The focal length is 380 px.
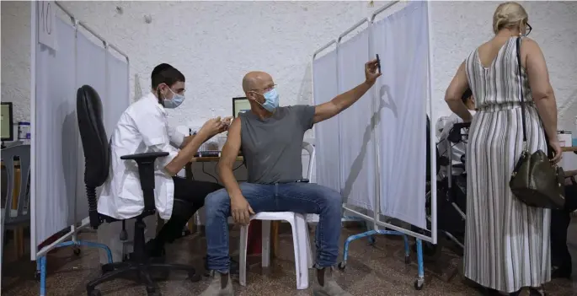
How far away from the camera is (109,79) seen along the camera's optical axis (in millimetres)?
2533

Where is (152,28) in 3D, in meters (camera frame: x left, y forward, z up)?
(1.15, 3.21, 1.01)

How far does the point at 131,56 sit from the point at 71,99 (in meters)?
1.38

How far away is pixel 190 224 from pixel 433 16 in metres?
2.78

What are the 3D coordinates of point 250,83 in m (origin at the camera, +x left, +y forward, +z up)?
(0.19, 1.87, 0.32)

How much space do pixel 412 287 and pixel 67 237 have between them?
1687 millimetres

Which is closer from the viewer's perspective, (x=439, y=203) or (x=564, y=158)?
(x=439, y=203)

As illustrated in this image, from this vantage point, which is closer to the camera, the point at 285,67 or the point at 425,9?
the point at 425,9

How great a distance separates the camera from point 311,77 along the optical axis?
3279 mm

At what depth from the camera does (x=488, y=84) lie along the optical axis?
153 centimetres

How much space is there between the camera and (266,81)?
73.5 inches

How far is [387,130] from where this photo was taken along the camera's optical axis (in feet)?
6.42

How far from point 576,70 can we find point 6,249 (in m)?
4.95

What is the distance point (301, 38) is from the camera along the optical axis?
3279 mm

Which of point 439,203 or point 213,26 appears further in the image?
point 213,26

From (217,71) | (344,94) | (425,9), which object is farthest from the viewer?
(217,71)

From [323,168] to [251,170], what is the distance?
104cm

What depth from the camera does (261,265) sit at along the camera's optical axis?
2213 mm

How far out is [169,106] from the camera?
2.01m

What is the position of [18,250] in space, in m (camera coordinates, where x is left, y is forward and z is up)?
(1.74, 2.45, -0.66)

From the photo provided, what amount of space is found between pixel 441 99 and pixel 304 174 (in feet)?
4.67

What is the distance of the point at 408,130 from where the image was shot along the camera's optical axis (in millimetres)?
1782

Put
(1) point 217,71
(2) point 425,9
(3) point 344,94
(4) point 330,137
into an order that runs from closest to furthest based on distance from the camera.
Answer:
(2) point 425,9 < (3) point 344,94 < (4) point 330,137 < (1) point 217,71
